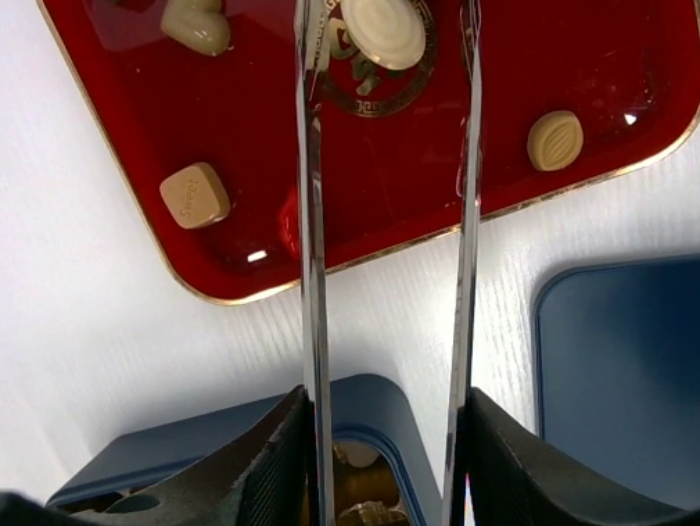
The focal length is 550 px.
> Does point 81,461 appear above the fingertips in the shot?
no
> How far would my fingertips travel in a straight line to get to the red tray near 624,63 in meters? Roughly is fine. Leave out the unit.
0.18
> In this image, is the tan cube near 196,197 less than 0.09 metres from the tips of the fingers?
no
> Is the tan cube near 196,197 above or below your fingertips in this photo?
above
